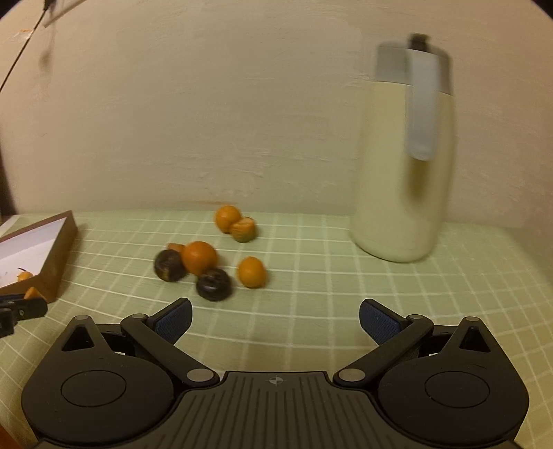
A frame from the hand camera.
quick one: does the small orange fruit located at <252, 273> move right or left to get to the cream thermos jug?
right
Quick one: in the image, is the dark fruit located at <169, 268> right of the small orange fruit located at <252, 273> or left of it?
left
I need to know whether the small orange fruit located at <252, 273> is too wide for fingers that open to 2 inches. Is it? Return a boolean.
false
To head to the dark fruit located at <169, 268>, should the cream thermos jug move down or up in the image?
down
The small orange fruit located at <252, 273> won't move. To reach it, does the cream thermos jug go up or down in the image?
down
